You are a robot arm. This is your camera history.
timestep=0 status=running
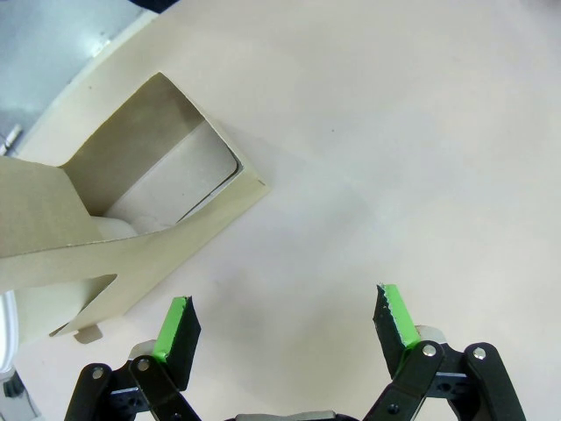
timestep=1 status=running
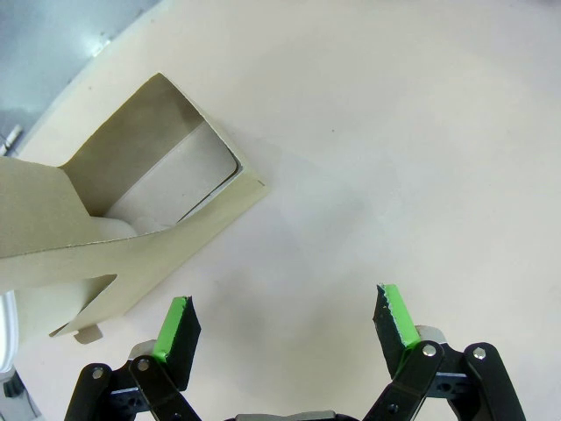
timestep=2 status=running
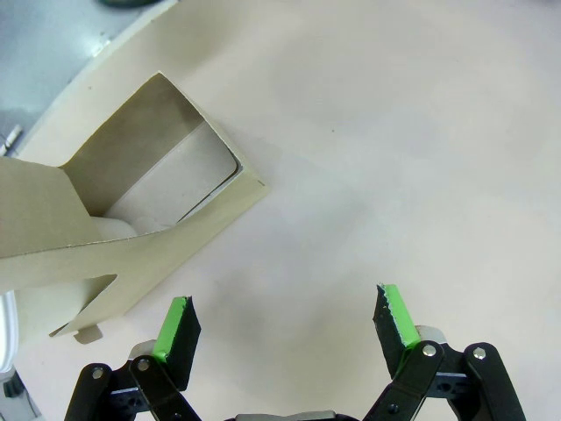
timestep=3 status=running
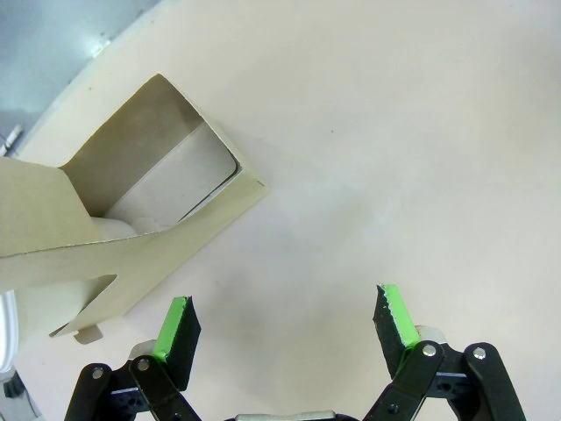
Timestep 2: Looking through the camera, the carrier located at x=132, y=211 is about 260mm away.
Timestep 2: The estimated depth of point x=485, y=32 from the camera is 227mm.
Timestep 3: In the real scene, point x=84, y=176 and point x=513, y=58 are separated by 387mm, point to point.
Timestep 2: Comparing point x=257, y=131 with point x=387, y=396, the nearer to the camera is point x=387, y=396.
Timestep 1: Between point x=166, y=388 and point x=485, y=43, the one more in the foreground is point x=166, y=388.
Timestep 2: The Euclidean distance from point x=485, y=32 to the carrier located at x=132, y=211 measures 375mm.
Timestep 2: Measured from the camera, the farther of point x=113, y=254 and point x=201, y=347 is point x=201, y=347.
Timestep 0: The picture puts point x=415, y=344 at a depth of 96mm.
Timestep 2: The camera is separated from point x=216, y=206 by 185mm.
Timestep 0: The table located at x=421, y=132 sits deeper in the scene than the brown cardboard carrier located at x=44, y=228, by 124mm.
